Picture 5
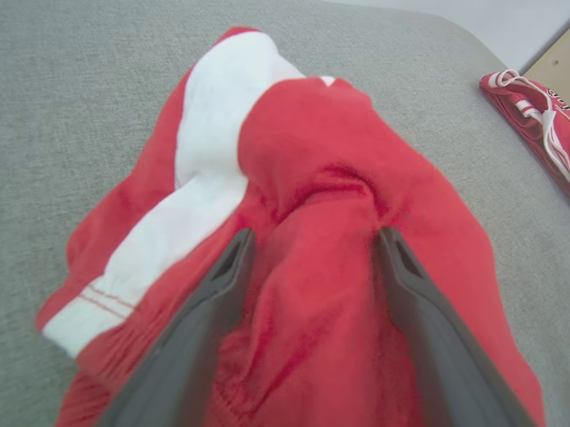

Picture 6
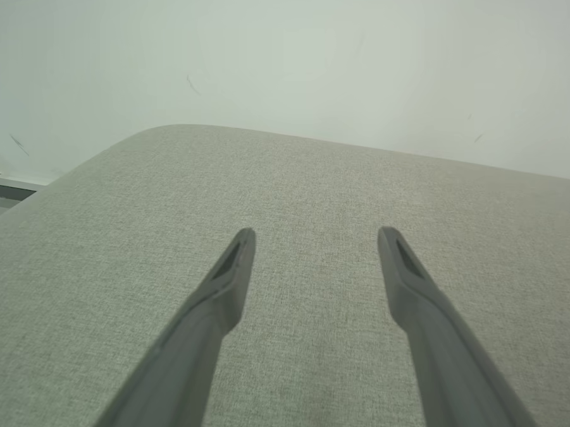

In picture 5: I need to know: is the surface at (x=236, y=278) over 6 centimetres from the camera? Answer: yes
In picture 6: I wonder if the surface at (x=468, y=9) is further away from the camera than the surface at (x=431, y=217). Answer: yes
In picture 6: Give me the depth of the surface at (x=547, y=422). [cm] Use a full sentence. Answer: The surface at (x=547, y=422) appears at a camera distance of 14.9 centimetres.
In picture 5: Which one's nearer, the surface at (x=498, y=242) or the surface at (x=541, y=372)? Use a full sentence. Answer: In the comparison between the surface at (x=498, y=242) and the surface at (x=541, y=372), the closer to the camera is the surface at (x=541, y=372).
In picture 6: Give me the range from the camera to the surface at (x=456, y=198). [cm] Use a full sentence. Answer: The camera depth at the surface at (x=456, y=198) is 32.4 centimetres.
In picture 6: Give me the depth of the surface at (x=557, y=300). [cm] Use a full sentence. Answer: The surface at (x=557, y=300) is at a depth of 20.8 centimetres.
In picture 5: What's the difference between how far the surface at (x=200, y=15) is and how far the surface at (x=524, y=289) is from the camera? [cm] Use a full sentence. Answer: Seen from the camera, the surface at (x=200, y=15) lies further off than the surface at (x=524, y=289) by about 6.6 centimetres.
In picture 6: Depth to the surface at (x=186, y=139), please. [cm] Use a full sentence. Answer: The distance between the lens and the surface at (x=186, y=139) is 44.3 centimetres.
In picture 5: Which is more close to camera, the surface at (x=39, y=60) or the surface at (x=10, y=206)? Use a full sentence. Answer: Of the surface at (x=39, y=60) and the surface at (x=10, y=206), the one in front from the camera's view is the surface at (x=10, y=206).
